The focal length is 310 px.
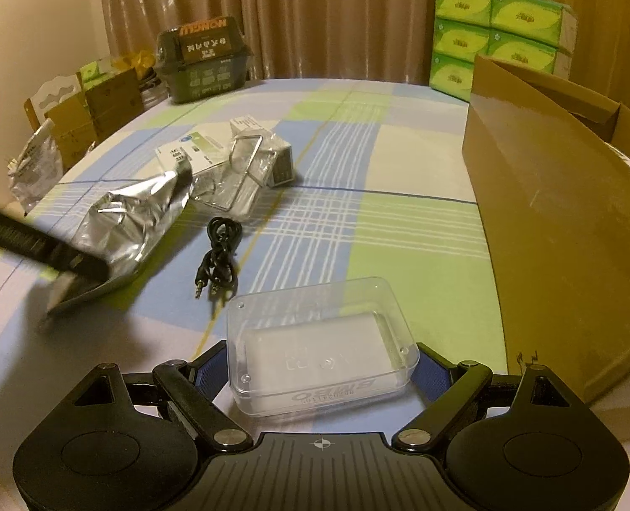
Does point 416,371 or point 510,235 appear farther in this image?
point 510,235

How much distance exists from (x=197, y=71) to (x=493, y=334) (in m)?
0.633

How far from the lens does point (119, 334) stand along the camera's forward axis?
0.576ft

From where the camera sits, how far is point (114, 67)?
101.8 centimetres

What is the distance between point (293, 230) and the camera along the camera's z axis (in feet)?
0.804

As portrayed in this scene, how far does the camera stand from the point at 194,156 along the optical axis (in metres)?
0.305

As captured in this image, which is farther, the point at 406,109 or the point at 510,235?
the point at 406,109

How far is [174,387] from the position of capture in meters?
0.074

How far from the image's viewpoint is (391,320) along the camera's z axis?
0.454 feet

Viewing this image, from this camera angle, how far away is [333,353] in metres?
0.136

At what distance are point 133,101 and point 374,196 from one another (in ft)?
4.358

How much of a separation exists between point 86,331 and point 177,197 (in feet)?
0.388

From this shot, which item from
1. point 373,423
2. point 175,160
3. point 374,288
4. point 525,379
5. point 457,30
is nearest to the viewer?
point 525,379

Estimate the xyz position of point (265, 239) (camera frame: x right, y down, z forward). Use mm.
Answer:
(-38, -12, 238)

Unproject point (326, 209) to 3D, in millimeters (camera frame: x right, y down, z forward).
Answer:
(10, -38, 261)

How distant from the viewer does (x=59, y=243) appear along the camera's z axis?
0.446 ft

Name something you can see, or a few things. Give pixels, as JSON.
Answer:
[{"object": "clear tray", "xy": [323, 350]}]

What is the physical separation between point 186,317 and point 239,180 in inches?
4.65
